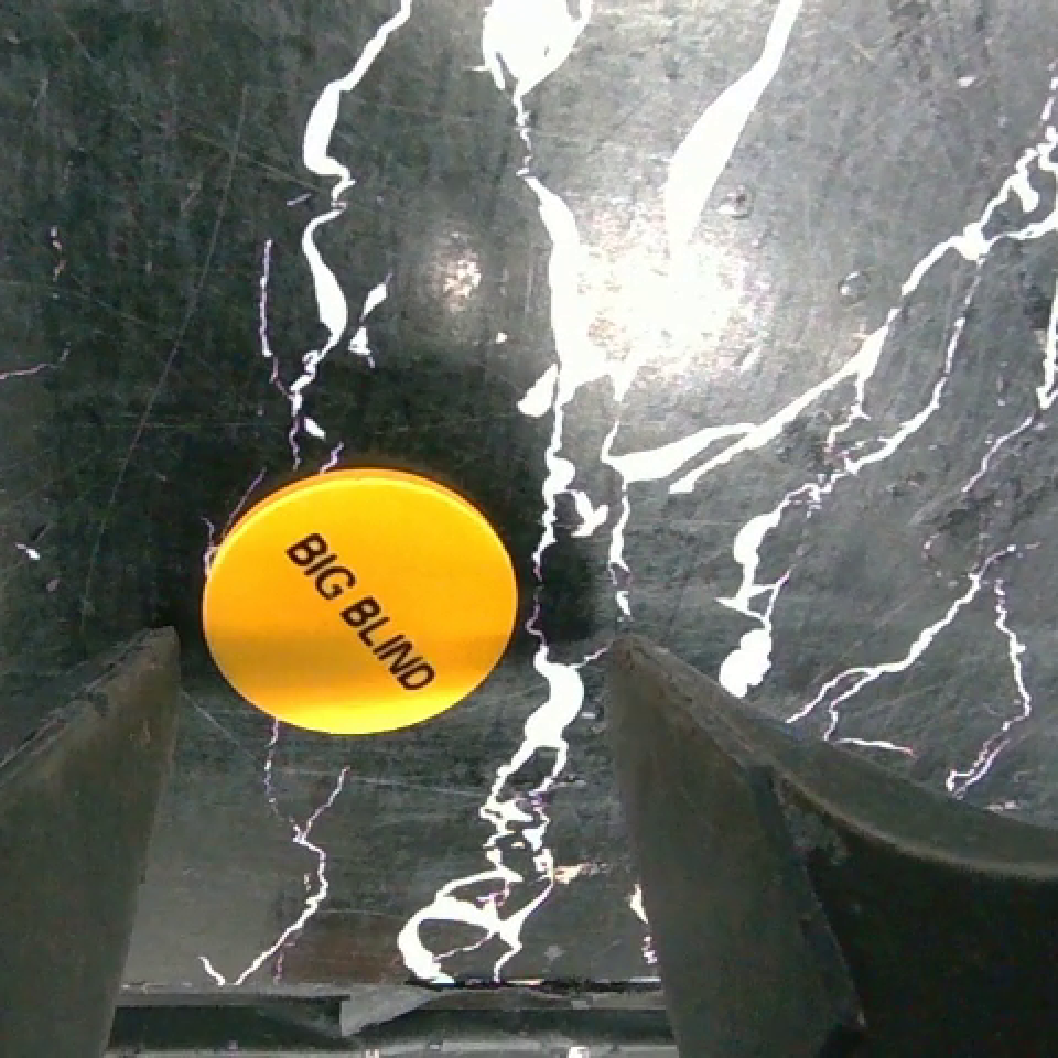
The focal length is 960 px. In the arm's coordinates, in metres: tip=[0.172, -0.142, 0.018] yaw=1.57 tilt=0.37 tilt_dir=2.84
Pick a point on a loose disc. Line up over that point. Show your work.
Loose disc: pixel (360, 598)
Going straight down, the gripper lands at: (386, 650)
Gap right in the image ≈ -0.004 m
Gap up in the image ≈ 0.011 m
Image right, in the arm's axes = (cos(yaw), sin(yaw)) = (cos(1.57), sin(1.57)) = (0.001, 1.000)
Image up, in the arm's axes = (-sin(yaw), cos(yaw)) = (-1.000, 0.001)
Move = gap right × image right + gap up × image up = -0.004 × (0.001, 1.000) + 0.011 × (-1.000, 0.001) = (-0.011, -0.004) m
New position = tip + move = (0.172, -0.142) + (-0.011, -0.004) = (0.161, -0.146) m
Length of the move = √((-0.011)² + (-0.004)²) = 0.012 m
Lined up to begin with (within 0.02 m)? 0.012 < 0.02, so yes
